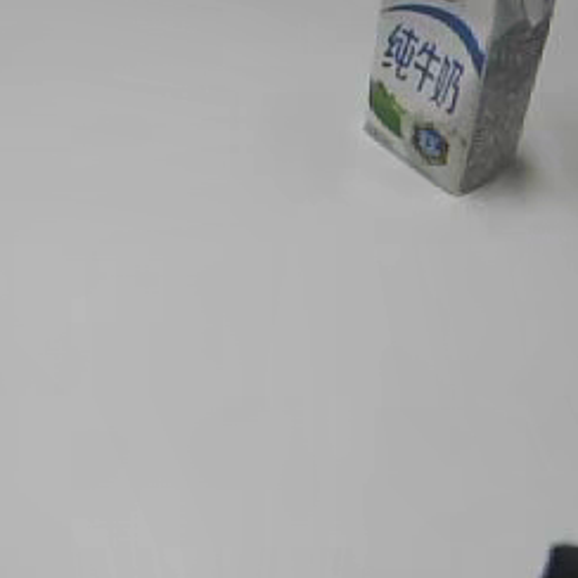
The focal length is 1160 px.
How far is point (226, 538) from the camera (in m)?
0.40
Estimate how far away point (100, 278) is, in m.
0.49
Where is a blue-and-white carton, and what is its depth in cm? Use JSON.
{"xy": [467, 3], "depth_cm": 46.4}
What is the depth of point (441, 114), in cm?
50.0
